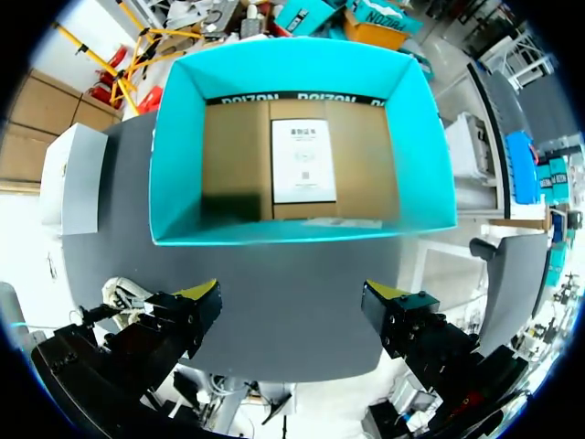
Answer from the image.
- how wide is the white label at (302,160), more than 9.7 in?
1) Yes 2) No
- 2)
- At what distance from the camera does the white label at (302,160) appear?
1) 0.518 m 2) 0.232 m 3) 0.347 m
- 3)
